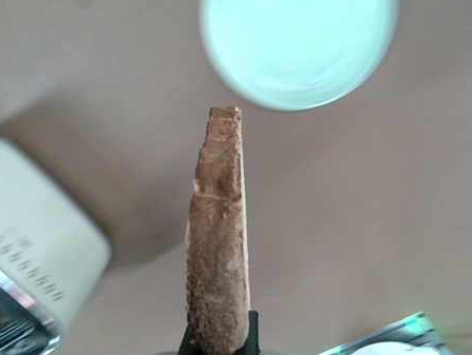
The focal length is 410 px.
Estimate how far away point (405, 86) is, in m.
0.483
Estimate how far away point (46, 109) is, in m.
0.525
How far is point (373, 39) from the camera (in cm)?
44.7
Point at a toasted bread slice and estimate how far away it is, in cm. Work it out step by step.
Location: (220, 251)
Endpoints: (186, 236), (246, 234)
Size in pixels = √((246 − 186)² + (236 − 234)²) = 60 px
Physical size ≈ 1.9 cm
Depth = focal length × physical size / size in pixels = 410 × 1.9 / 60 = 13.0 cm
